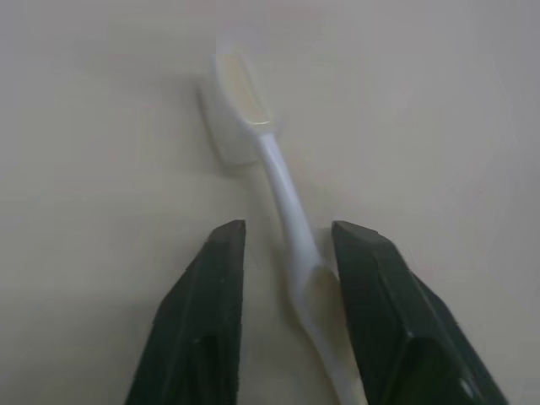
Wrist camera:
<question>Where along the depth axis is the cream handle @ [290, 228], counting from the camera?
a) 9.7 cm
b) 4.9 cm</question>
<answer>a) 9.7 cm</answer>
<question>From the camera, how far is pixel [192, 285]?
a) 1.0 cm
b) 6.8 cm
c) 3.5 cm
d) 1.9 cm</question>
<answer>b) 6.8 cm</answer>
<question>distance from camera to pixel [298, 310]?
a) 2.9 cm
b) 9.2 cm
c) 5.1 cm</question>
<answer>b) 9.2 cm</answer>
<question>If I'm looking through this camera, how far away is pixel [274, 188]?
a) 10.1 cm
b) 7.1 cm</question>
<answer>a) 10.1 cm</answer>
